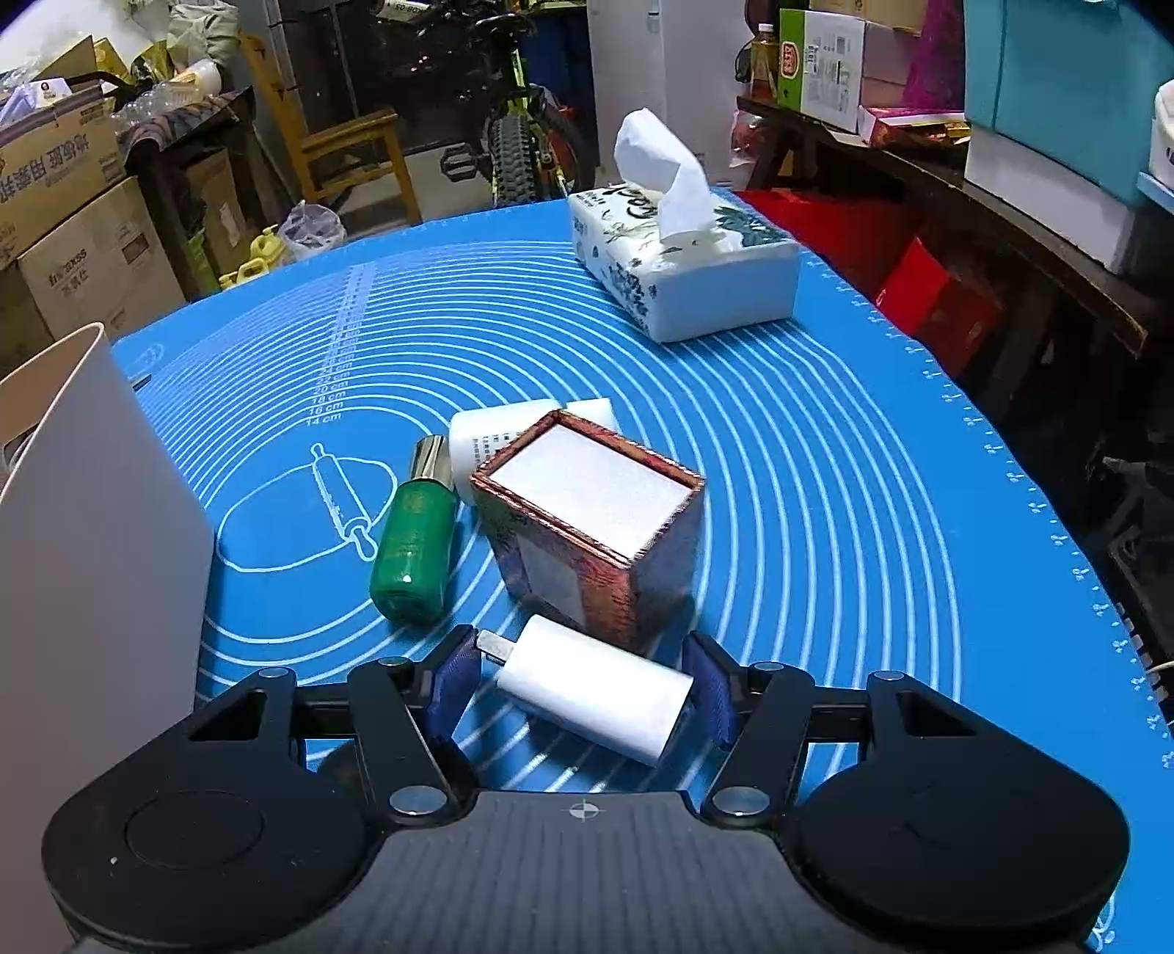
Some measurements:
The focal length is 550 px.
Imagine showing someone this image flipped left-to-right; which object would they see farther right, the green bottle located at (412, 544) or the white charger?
the green bottle

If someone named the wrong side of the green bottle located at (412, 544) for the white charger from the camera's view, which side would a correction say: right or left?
right

